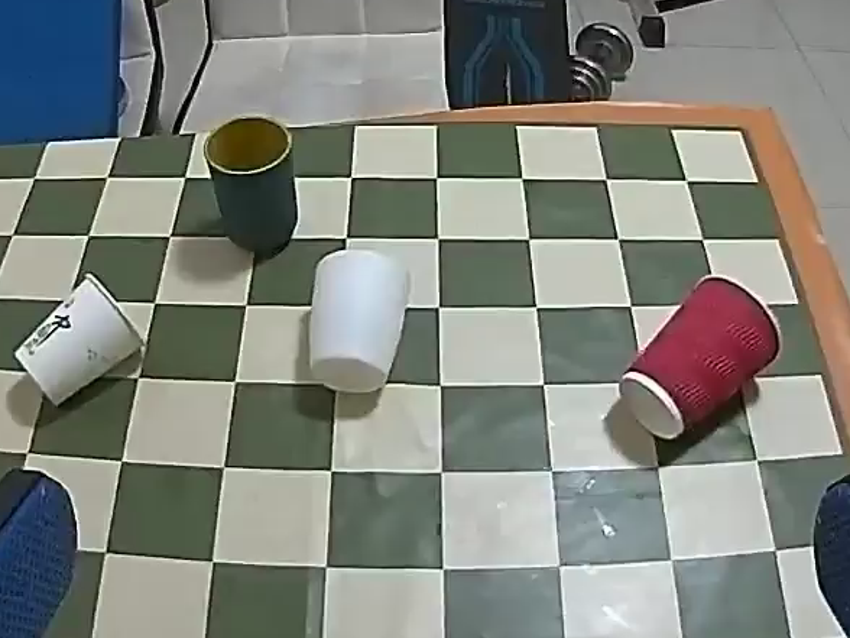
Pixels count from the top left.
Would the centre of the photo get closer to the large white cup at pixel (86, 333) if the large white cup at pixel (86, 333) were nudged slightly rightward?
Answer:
yes
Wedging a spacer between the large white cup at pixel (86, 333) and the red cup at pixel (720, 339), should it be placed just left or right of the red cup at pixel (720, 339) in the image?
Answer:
left
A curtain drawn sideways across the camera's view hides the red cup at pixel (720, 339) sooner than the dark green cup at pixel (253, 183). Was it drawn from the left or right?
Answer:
right
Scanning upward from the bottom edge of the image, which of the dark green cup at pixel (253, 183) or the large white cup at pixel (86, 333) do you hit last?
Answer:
the dark green cup
